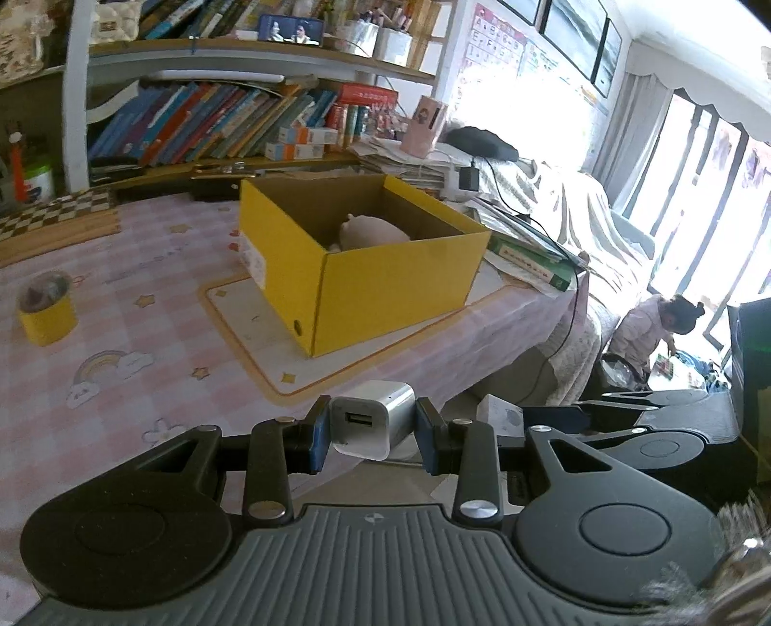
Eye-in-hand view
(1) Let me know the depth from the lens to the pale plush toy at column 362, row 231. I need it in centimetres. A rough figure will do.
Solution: 47 centimetres.
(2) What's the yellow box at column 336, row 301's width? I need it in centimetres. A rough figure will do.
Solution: 29 centimetres.
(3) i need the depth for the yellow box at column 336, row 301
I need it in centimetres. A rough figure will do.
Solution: 33 centimetres.
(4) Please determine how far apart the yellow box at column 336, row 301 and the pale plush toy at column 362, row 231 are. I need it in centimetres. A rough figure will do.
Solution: 17 centimetres.
